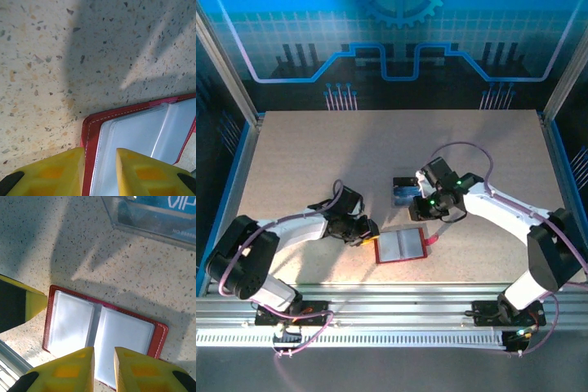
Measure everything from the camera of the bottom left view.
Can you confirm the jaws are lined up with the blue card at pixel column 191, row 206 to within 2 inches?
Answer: no
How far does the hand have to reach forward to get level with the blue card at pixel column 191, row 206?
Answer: roughly 0.067 metres
